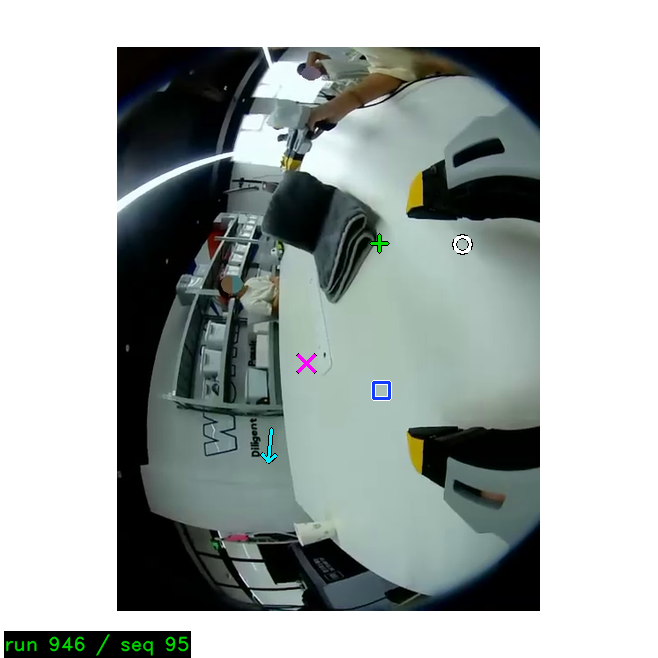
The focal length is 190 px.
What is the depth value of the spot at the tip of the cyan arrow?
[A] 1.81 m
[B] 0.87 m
A

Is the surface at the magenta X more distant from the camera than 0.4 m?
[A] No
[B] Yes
B

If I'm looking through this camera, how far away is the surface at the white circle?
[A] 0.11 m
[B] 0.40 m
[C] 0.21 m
A

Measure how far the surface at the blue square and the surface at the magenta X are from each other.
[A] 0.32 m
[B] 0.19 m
A

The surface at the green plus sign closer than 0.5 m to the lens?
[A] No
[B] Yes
B

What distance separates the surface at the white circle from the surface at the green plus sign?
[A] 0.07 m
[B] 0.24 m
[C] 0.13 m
C

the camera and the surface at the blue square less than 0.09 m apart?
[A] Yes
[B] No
B

